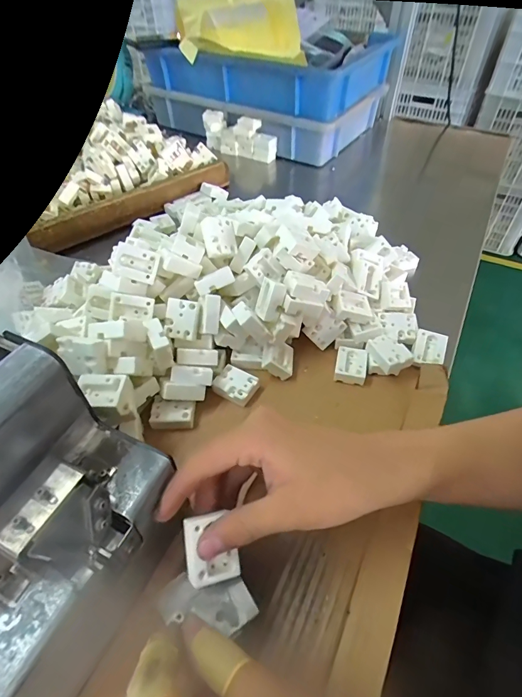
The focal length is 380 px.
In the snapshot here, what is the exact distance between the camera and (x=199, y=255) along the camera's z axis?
14.01 inches

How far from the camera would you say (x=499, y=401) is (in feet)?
5.066

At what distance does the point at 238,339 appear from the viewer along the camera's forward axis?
35.7 cm

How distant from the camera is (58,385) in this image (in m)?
0.205

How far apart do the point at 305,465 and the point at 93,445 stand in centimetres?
13.0

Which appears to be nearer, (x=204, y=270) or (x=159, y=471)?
(x=159, y=471)

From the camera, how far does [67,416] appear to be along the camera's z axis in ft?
0.709

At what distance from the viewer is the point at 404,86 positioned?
1.328 meters

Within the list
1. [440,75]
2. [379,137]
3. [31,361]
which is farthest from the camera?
[440,75]

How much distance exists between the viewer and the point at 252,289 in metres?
0.375

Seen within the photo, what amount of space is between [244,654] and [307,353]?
0.245m

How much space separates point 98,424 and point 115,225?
402 millimetres

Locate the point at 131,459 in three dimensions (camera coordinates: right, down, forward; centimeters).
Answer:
(-7.7, 6.6, 22.7)

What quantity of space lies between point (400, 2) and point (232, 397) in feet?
2.895

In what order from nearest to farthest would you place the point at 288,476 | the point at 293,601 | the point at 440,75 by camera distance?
the point at 288,476 → the point at 293,601 → the point at 440,75

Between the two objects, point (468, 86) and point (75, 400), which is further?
point (468, 86)

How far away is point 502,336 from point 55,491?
5.256 ft

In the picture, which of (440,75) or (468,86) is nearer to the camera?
(440,75)

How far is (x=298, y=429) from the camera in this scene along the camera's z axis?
23.3cm

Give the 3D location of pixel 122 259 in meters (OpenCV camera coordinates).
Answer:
(-0.122, -0.079, 0.335)

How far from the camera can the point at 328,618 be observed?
23.7 cm

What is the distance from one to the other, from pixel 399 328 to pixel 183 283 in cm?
21.6

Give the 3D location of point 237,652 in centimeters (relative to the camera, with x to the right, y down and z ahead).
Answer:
(-1.2, 15.3, 19.1)
